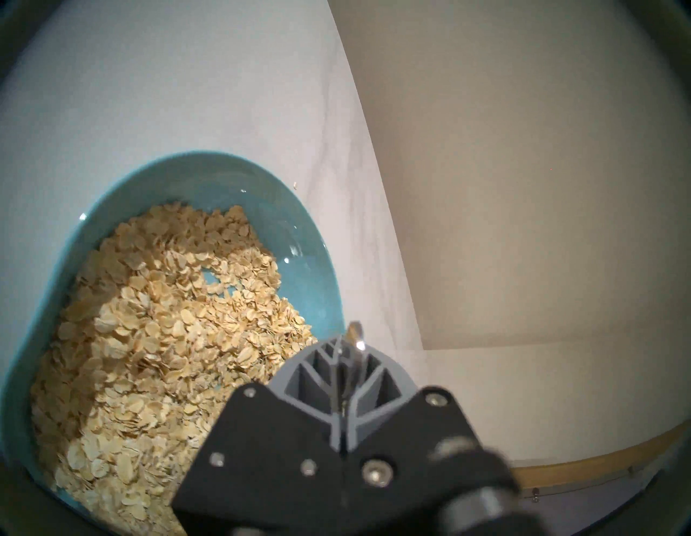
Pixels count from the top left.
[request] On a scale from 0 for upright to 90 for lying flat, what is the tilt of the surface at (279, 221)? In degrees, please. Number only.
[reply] 23
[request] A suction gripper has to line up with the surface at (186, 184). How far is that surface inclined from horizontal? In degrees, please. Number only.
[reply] 66
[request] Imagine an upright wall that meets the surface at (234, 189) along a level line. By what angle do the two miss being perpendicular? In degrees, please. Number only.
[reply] 68
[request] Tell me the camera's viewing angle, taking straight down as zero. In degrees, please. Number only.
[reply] 68
